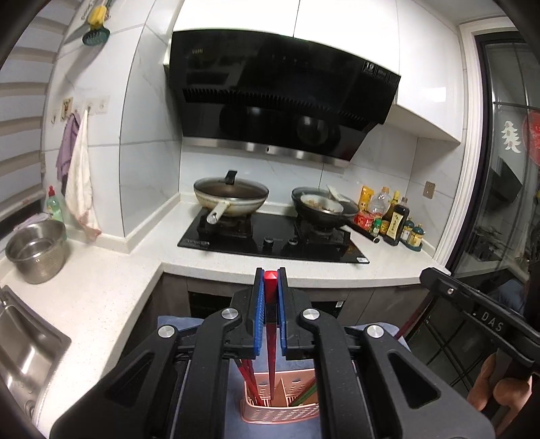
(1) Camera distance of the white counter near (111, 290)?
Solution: Estimated at 41.0 cm.
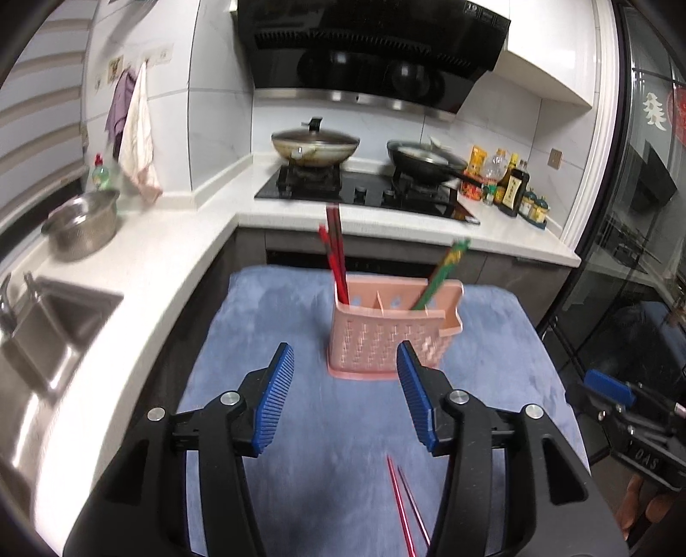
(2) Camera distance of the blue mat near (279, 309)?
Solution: Estimated at 48.1 cm.
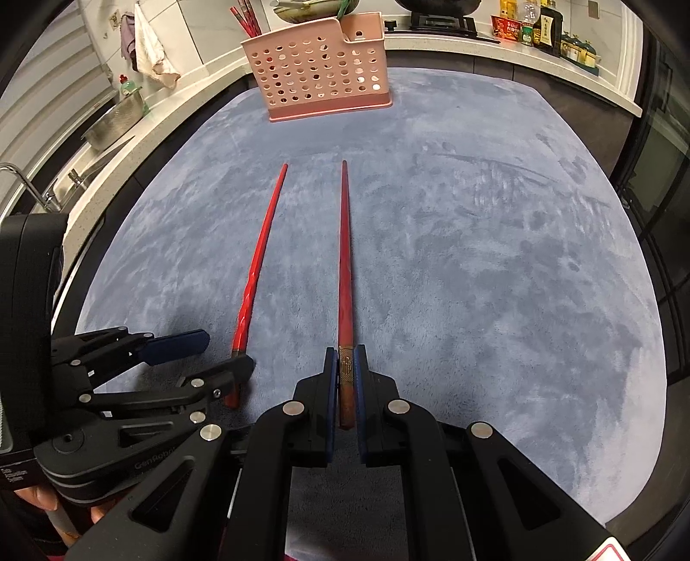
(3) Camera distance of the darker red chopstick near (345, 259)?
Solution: Estimated at 18.5 cm.
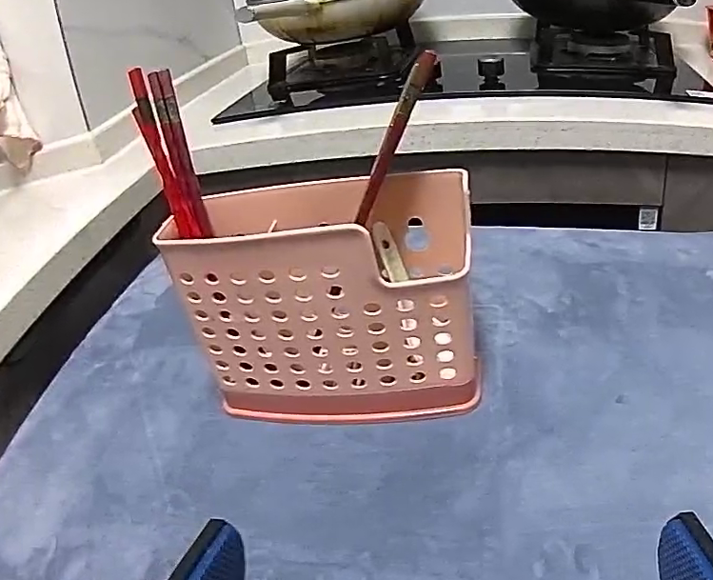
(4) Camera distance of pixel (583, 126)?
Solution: Estimated at 65.5 cm.
